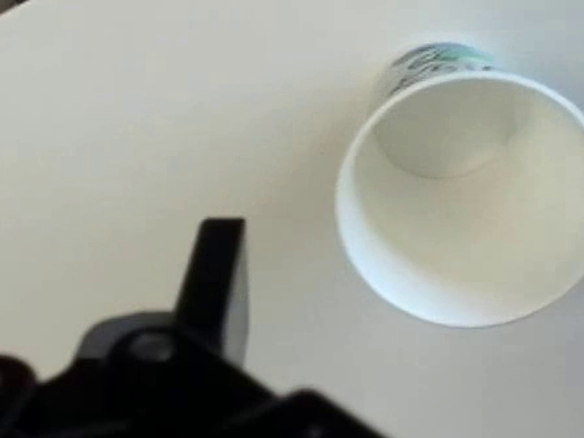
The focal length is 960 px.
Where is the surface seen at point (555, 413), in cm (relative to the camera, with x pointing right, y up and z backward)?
(12.7, -9.4, -46.9)

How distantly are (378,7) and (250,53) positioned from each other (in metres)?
0.058

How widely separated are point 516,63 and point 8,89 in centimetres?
21.9

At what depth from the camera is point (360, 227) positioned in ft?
1.084

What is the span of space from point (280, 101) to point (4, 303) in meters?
0.164

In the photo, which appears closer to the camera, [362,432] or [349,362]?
[362,432]

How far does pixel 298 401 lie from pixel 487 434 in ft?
1.303

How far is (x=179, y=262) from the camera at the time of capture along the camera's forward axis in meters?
0.446

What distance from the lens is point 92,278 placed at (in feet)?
1.480

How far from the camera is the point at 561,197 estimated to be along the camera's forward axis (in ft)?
1.118

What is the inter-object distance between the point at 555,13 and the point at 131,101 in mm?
184

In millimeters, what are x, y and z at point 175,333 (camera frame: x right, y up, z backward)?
(-14, -14, -120)

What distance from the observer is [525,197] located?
0.370 metres

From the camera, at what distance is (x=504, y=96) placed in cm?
40.4

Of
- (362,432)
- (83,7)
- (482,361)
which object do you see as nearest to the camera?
(362,432)

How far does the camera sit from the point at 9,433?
101mm

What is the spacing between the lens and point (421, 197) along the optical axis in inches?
16.24

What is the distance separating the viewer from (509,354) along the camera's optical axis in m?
0.458

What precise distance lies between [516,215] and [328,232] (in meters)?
0.098

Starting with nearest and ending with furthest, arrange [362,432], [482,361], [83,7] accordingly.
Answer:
[362,432], [83,7], [482,361]

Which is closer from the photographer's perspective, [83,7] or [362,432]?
[362,432]

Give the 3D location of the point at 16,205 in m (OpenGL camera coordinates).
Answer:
(-0.124, 0.007, -0.439)
